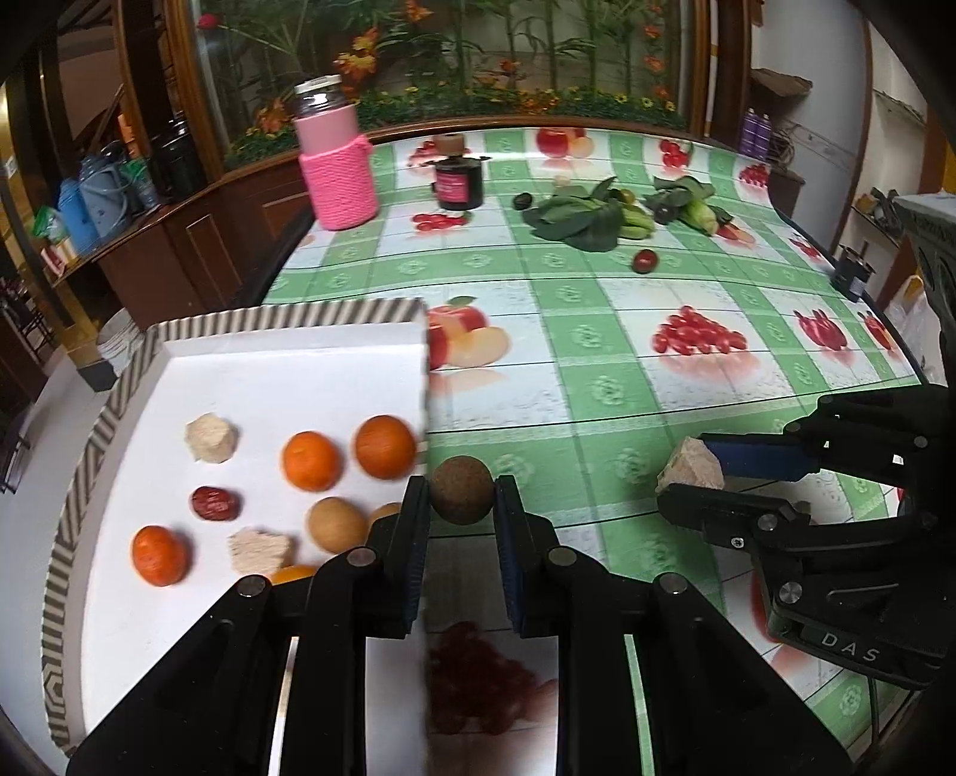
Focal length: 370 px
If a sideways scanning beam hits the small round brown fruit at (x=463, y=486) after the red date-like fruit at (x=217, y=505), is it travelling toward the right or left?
right
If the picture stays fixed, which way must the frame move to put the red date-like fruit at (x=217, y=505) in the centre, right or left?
left
